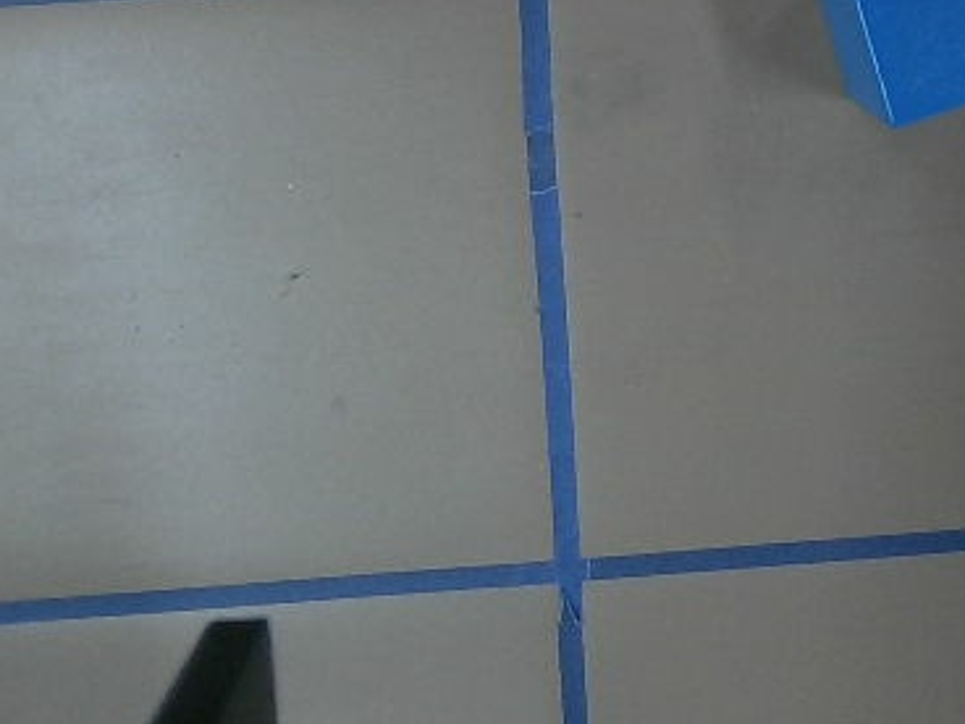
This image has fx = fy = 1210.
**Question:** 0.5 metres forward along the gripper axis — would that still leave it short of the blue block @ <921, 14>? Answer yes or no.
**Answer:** No

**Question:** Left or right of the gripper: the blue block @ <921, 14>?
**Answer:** right

